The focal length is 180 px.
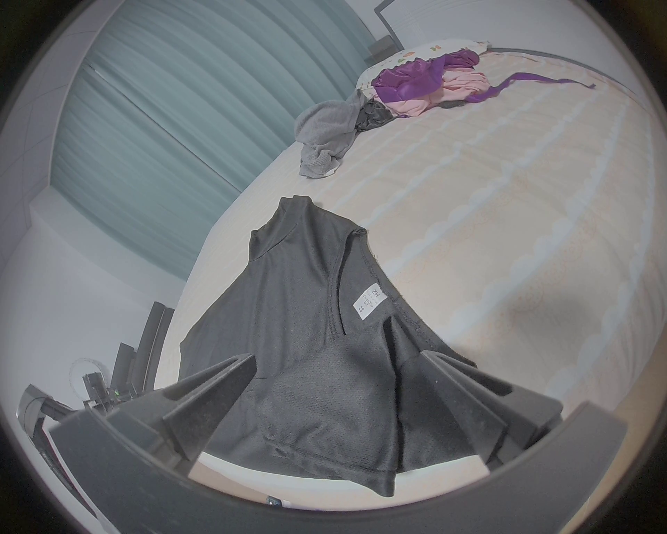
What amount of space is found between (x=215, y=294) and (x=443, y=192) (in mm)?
533

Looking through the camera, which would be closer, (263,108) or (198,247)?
(263,108)

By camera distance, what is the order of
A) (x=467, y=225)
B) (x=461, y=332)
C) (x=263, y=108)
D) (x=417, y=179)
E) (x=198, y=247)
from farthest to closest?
(x=198, y=247) > (x=263, y=108) > (x=417, y=179) > (x=467, y=225) > (x=461, y=332)

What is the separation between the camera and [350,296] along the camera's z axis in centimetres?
17.7

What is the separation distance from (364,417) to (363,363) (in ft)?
0.130

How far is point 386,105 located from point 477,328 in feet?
1.552

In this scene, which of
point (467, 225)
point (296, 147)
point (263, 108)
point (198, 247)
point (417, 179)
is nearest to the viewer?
point (467, 225)

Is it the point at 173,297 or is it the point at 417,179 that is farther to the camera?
the point at 173,297

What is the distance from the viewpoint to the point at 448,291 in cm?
12.3

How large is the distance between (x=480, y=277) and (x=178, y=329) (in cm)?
90.6

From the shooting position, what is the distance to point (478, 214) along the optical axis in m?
0.132

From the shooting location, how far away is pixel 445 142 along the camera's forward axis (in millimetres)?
198

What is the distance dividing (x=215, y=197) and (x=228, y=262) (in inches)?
57.20

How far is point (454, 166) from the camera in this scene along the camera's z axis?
0.564ft

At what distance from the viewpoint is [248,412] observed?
0.164m

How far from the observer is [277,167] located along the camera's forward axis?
834 millimetres

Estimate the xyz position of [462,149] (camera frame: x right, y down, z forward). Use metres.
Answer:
(0.166, -0.150, 0.174)

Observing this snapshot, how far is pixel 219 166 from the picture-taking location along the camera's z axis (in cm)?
129.0

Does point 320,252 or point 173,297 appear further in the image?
point 173,297

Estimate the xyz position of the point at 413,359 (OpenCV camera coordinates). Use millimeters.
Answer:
(56, 64, 110)

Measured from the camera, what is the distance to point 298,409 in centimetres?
13.0

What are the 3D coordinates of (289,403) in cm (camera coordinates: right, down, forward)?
(-4.0, 12.4, 13.7)

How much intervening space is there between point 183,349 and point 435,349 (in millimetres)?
620
